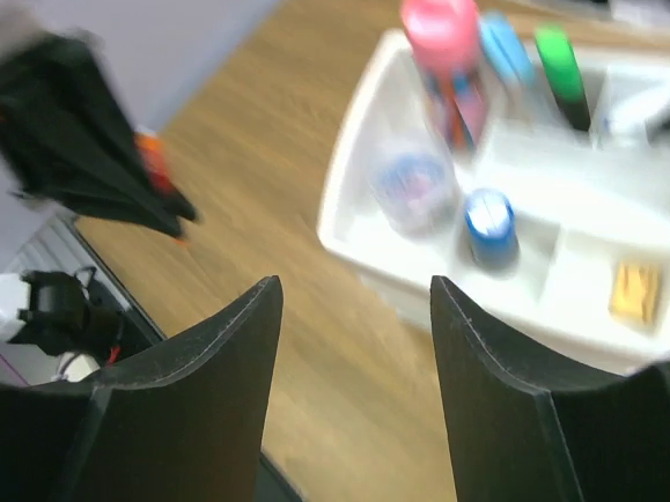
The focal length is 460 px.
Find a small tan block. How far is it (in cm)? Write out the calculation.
Position in the image: (637, 282)
Edges: (630, 320), (639, 264)
Size in the image = sqrt((639 - 630)^2 + (320 - 264)^2) = 57 px
Physical size ≈ 3.4 cm
Distance from the camera = focal length * physical size / size in the image = 460 * 3.4 / 57 = 27.4 cm
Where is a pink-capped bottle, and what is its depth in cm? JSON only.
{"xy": [437, 7], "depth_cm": 24.8}
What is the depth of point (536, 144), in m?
0.29
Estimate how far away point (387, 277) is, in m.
0.33
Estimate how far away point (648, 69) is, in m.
0.27
